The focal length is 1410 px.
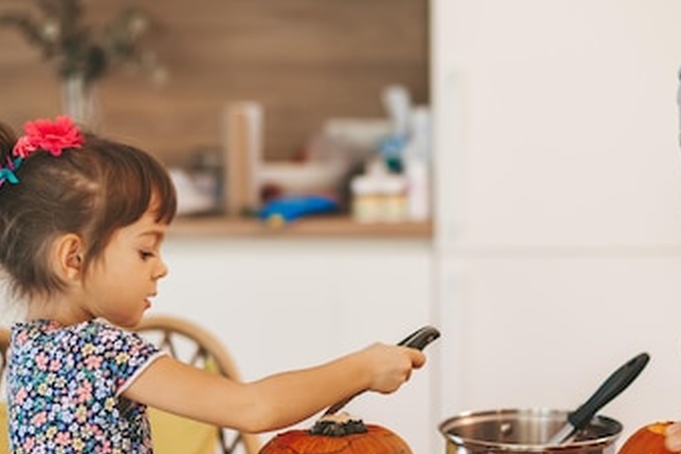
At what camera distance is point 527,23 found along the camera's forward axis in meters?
2.97

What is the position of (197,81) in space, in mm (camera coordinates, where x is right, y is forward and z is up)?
(-362, 3603, 370)

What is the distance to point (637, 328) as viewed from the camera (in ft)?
9.87

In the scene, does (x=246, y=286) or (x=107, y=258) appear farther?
(x=246, y=286)

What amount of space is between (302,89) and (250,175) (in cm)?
42

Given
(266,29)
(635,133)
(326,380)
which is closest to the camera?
(326,380)

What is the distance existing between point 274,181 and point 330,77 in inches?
15.1

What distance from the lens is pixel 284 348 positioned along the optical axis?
307cm

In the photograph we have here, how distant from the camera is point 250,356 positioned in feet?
10.1

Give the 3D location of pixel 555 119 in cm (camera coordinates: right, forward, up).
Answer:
(46, 298, 23)

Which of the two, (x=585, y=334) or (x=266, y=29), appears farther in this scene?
(x=266, y=29)

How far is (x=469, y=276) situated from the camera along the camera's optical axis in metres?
3.02

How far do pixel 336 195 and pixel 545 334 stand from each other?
2.12 ft

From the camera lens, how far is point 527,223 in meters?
3.00

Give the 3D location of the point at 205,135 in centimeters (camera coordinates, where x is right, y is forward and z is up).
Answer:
(-34, 361, 23)

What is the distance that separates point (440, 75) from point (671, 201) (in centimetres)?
56

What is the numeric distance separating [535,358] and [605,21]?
0.73 m

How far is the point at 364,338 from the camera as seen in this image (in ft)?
10.1

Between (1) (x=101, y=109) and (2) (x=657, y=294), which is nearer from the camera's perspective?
(2) (x=657, y=294)

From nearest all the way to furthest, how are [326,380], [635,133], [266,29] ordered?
[326,380] < [635,133] < [266,29]

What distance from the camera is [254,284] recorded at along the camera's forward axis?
10.1 feet

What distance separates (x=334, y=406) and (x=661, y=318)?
1.75m

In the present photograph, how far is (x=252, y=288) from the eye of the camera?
307cm
